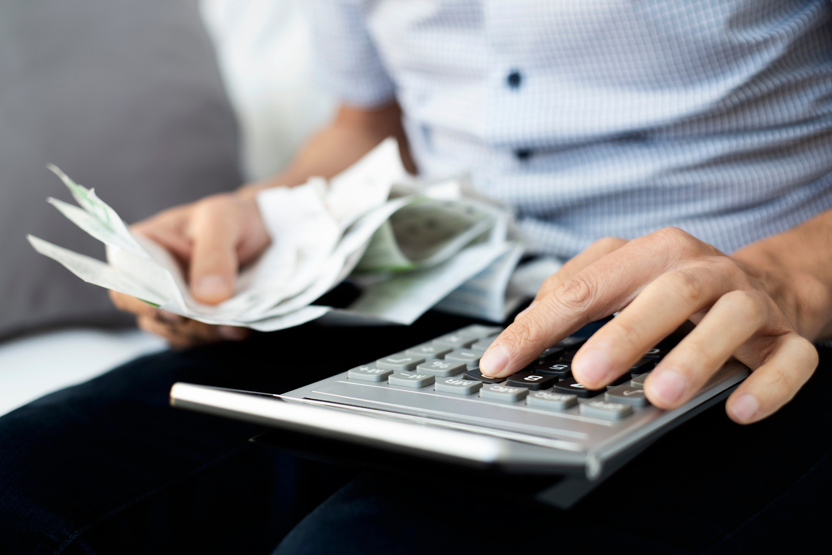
Q1. What does the calculator measure lengthwise (inches)? No need to be exact. Just the number.
A1. 7

Q2. What is the depth value of the calculator key @ (441,368) (inches)? No need to be exact. Just the number.
A2. 12

